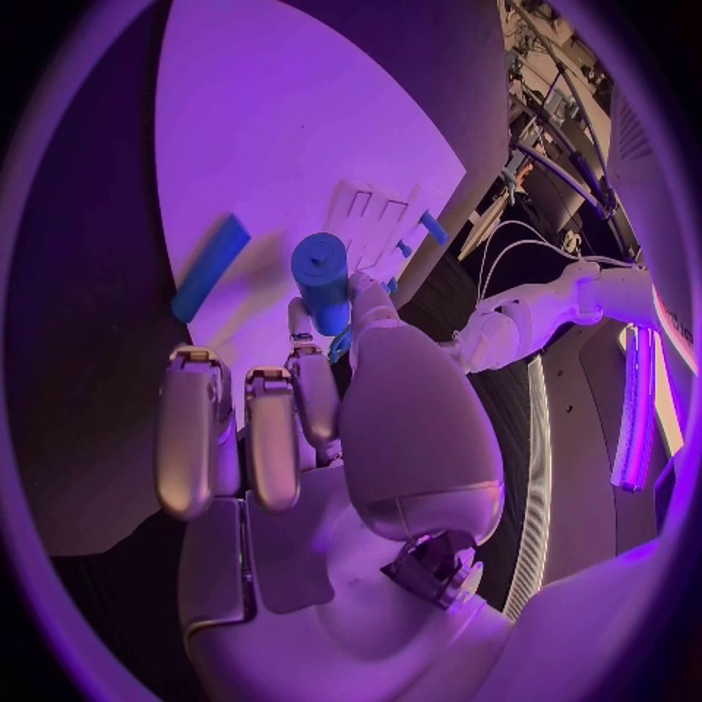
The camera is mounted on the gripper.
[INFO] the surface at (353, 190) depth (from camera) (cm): 12
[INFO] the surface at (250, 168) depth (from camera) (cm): 7
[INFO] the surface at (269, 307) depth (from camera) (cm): 16
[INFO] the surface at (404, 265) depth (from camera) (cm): 36
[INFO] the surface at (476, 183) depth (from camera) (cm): 33
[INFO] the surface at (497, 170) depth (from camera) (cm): 38
